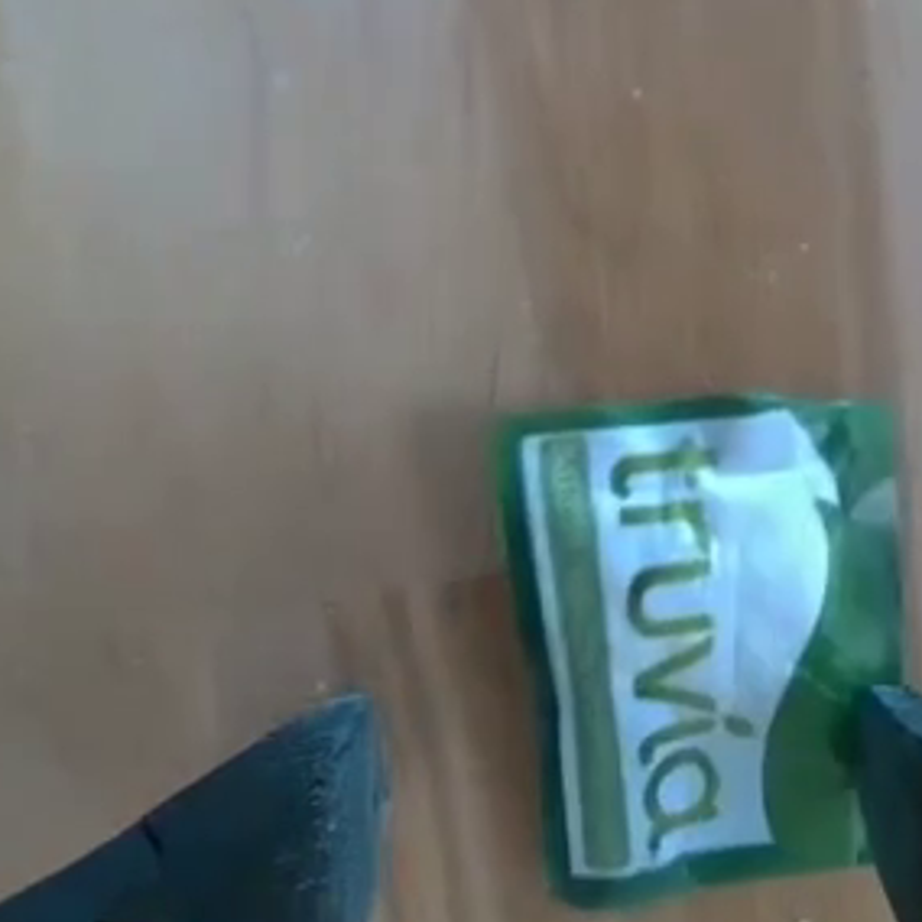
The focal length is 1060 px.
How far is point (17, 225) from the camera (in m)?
0.096
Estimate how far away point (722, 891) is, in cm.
10.9
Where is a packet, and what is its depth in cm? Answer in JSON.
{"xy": [702, 644], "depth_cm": 10.0}
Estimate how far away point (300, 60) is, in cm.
9.4
